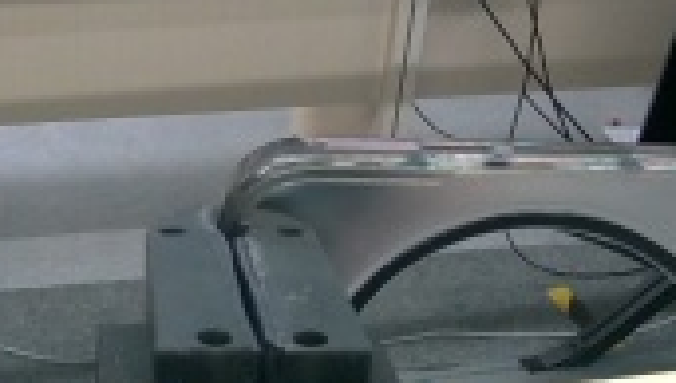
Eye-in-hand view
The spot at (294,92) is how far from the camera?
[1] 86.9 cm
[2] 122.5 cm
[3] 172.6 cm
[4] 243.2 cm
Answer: 3
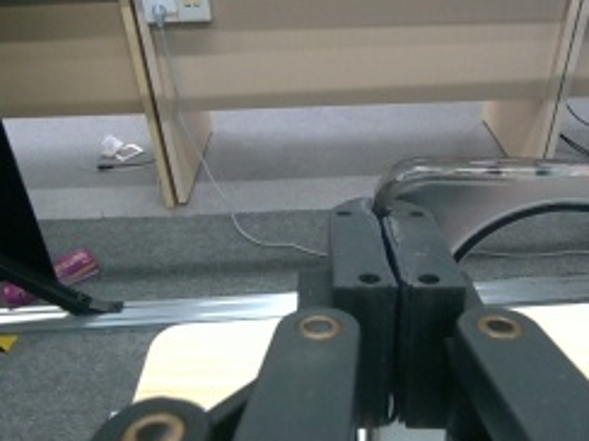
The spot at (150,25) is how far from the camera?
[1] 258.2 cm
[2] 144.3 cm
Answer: 2
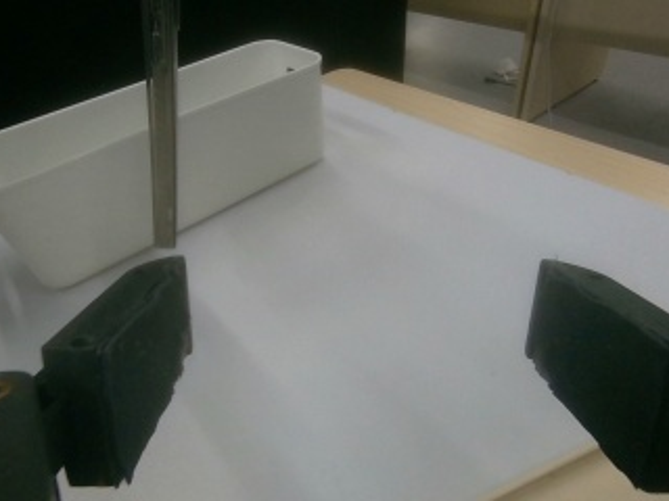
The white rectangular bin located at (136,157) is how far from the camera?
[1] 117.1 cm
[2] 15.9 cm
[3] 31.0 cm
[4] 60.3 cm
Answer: 3
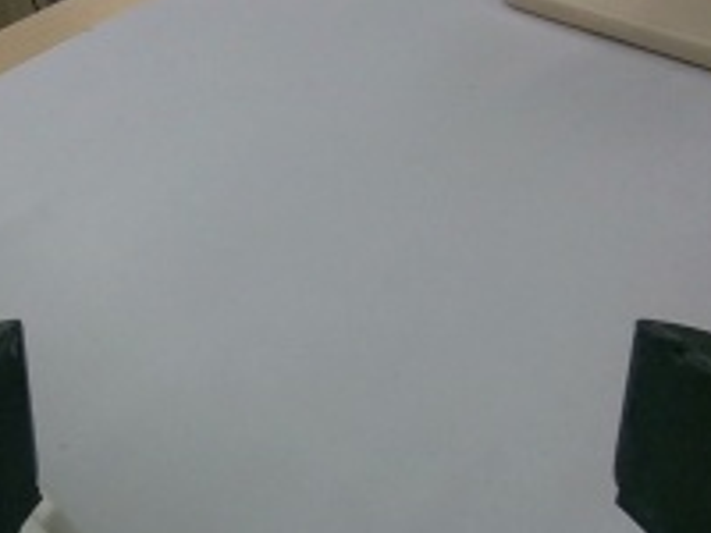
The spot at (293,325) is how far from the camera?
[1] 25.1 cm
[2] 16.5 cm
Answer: 1
